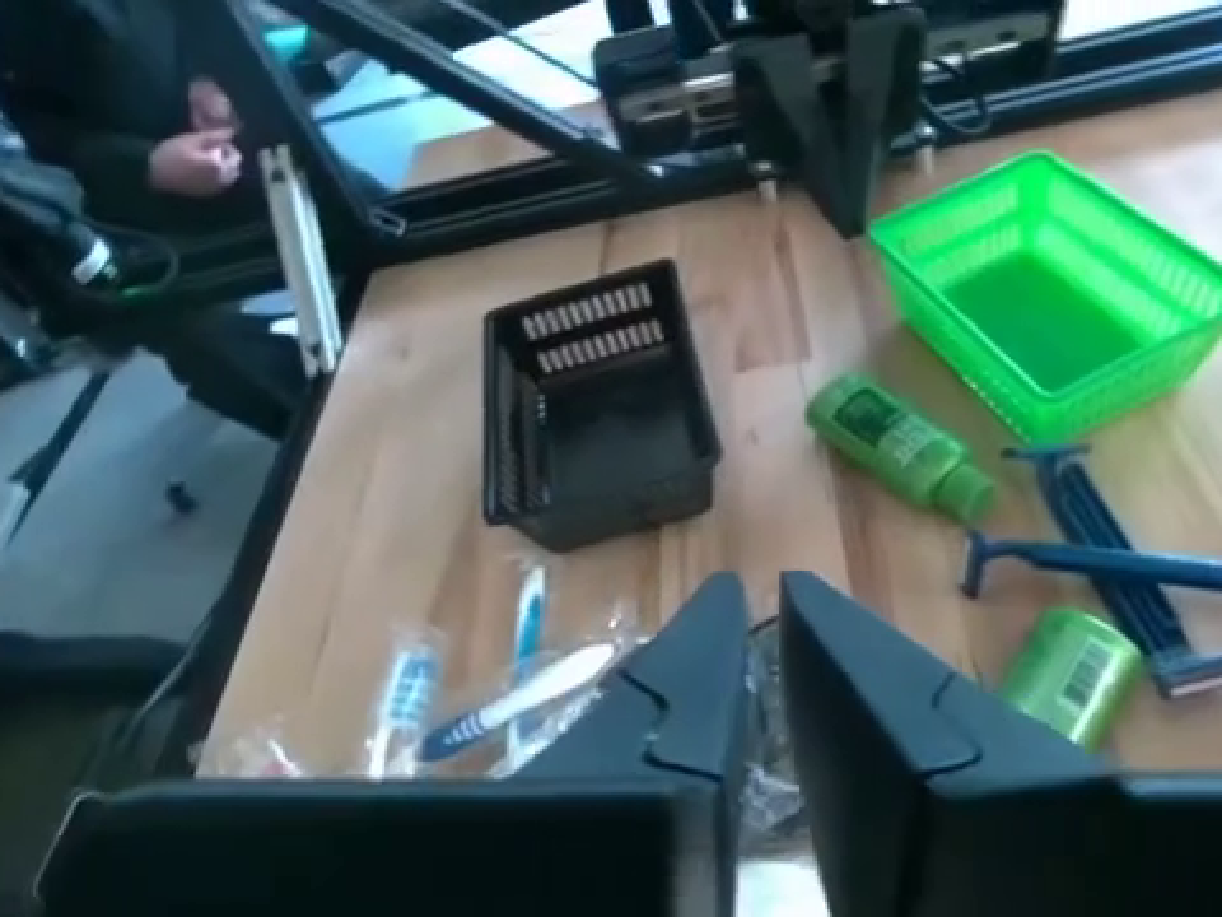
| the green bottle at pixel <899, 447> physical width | 3.6 centimetres. |
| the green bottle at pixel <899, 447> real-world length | 9.6 centimetres. |
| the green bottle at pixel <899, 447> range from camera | 37.9 centimetres. |
